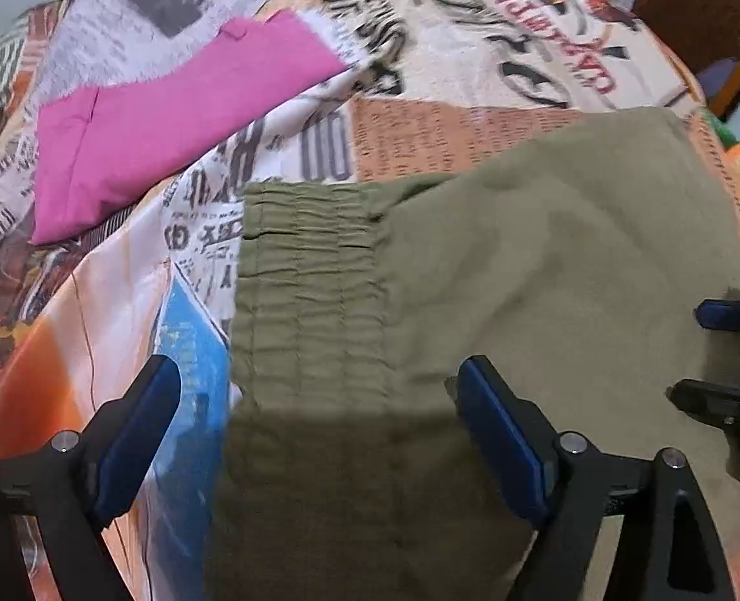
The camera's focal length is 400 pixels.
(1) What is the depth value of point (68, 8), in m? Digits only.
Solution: 0.281
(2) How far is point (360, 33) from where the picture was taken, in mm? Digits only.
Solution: 265
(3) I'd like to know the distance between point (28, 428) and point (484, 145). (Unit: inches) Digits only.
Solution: 12.5
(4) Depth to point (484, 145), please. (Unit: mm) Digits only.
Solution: 244
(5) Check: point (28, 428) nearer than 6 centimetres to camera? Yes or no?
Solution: No
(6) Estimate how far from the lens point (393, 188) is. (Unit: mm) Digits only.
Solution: 169
